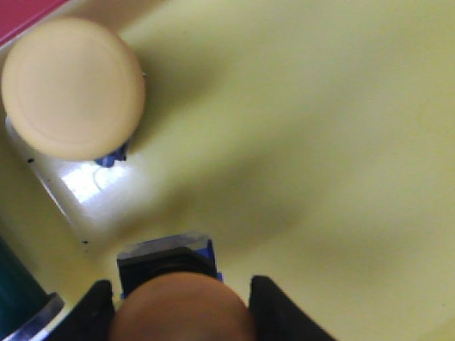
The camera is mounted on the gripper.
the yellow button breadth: 3.9 cm
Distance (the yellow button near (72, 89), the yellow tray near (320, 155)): 12.9 cm
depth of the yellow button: 11.8 cm
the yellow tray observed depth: 20.3 cm
